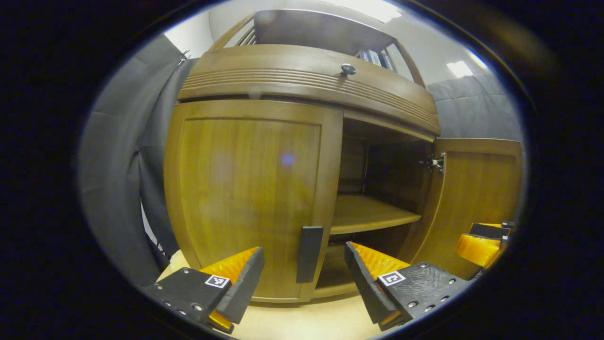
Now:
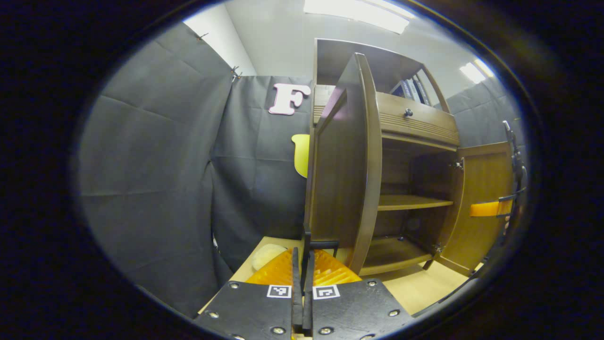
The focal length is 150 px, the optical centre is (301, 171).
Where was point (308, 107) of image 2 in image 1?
hidden
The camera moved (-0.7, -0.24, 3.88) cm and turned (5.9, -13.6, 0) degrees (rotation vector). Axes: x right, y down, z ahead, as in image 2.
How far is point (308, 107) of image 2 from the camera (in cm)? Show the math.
Same point in image 1: hidden, so can't triangulate
Depth ≈ 45.3 cm
